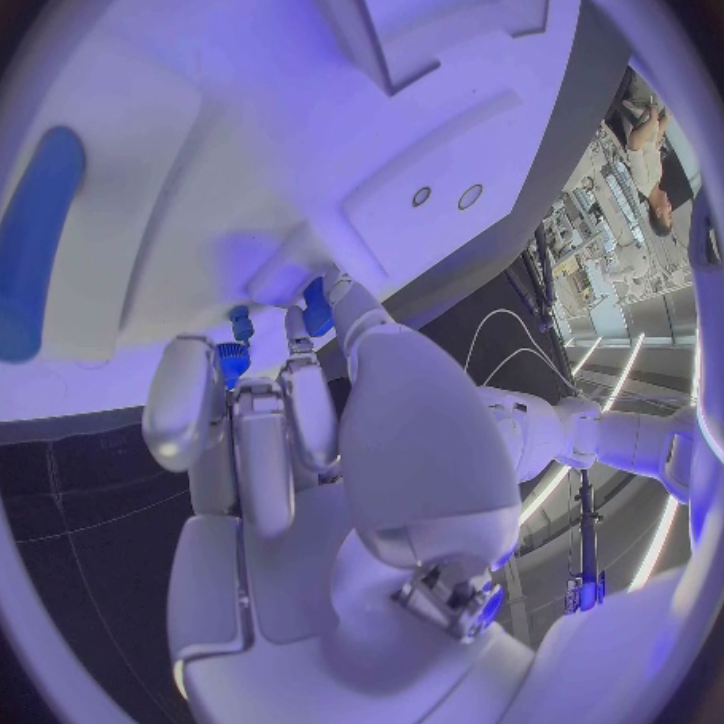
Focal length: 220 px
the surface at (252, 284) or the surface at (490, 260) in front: the surface at (252, 284)
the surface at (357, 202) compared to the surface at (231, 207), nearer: the surface at (231, 207)
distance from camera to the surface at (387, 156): 84 millimetres
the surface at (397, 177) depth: 89 millimetres
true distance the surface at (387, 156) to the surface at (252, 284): 91 millimetres
